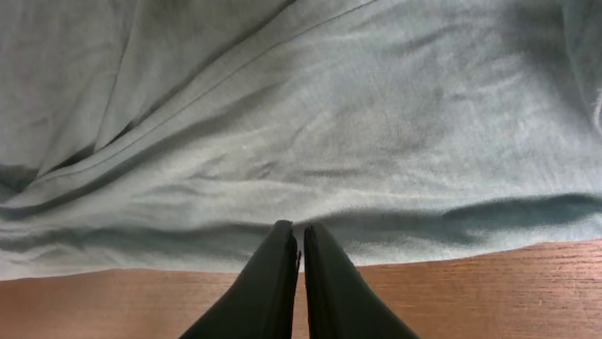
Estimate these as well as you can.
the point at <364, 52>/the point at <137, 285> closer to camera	The point at <364, 52>.
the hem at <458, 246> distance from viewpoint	15 centimeters.
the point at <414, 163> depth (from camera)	15 centimeters.
